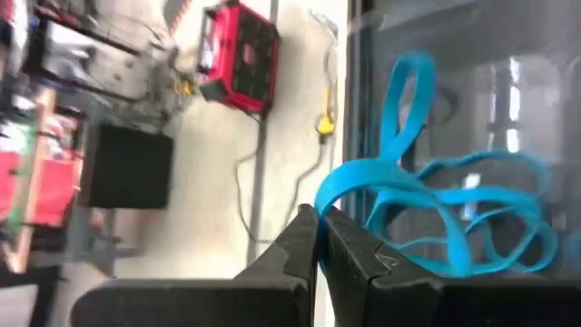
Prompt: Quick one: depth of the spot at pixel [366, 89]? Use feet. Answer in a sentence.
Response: I'd estimate 1.1 feet.

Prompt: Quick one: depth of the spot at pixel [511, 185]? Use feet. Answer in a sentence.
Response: I'd estimate 0.8 feet.

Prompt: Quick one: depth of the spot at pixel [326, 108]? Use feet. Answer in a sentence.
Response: I'd estimate 4.8 feet.

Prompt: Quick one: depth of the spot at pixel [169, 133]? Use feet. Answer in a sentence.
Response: I'd estimate 8.5 feet.

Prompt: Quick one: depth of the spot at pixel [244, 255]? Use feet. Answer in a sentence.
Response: I'd estimate 5.7 feet.

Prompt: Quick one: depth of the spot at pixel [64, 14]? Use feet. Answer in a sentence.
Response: I'd estimate 9.8 feet.

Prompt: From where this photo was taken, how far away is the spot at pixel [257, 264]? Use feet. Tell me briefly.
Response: Roughly 0.2 feet.

